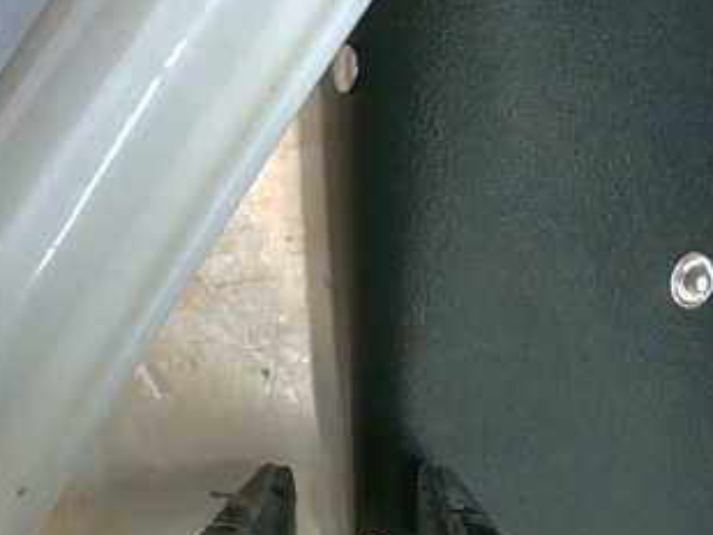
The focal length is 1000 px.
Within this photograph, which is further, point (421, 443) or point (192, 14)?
point (421, 443)

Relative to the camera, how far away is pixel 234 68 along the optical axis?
0.104 m

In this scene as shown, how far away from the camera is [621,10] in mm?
149

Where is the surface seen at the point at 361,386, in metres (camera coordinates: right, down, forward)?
(0.001, 0.018, 0.147)

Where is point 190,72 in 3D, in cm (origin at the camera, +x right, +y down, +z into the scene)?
(-1.6, -1.9, 9.9)

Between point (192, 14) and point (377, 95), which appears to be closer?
point (192, 14)

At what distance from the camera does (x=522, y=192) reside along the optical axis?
14.7 cm

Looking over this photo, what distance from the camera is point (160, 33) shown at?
0.312 ft

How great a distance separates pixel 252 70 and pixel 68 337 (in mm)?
34

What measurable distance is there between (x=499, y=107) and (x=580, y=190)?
18mm

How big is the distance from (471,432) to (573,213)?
0.118ft

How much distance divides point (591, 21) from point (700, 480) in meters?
0.075

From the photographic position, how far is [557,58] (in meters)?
0.147

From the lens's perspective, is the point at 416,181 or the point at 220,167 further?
the point at 416,181

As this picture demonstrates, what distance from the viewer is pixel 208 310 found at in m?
0.145

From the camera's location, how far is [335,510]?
0.509 ft

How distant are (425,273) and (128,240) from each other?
5.5cm

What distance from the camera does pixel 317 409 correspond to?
153mm

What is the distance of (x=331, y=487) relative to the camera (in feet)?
0.507

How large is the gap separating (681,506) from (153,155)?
0.353 ft

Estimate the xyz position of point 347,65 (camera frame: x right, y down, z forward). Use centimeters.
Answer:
(-0.1, -2.8, 14.3)
